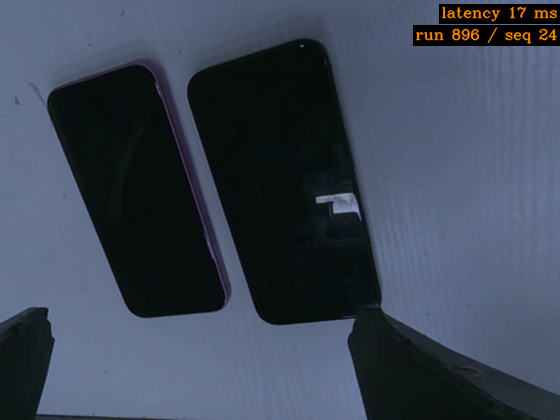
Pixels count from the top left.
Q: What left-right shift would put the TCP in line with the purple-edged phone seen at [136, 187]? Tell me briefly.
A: 0.040 metres left.
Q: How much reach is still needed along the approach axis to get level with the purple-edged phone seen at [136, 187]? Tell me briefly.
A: 0.137 metres ahead.
